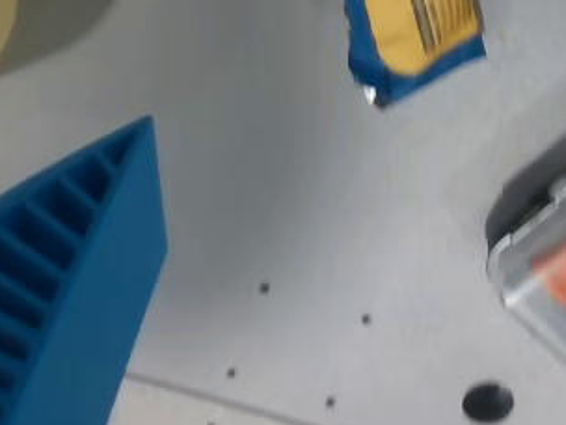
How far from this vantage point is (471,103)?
34.3 centimetres

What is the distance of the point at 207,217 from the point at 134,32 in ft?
0.215

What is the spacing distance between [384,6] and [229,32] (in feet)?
0.187

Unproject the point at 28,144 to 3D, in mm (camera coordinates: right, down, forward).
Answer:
(-79, -22, 362)

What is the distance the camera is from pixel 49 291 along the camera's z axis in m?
0.124

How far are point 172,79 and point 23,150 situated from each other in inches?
2.12

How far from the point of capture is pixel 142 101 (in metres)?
0.352

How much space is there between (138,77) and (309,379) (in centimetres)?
12.3

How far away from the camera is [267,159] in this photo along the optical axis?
358 mm

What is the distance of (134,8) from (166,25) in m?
0.010

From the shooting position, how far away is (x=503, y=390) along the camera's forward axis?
393 mm

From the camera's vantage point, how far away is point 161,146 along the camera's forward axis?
35.9 cm

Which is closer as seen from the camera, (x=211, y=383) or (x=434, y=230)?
(x=434, y=230)

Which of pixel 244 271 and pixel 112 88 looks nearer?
pixel 112 88

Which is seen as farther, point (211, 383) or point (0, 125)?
point (211, 383)

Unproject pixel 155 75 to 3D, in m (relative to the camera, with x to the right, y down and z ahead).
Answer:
(-0.039, -0.042, 0.347)

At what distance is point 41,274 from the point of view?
0.404 feet

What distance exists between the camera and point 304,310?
0.383m

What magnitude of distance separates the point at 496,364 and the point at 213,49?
14.7 cm

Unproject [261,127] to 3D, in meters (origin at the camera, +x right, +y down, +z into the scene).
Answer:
(-0.007, -0.026, 0.353)

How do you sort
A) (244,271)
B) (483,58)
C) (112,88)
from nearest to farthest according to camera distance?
(483,58) → (112,88) → (244,271)

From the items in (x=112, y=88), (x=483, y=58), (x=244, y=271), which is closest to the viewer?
(x=483, y=58)

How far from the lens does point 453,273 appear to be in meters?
0.372
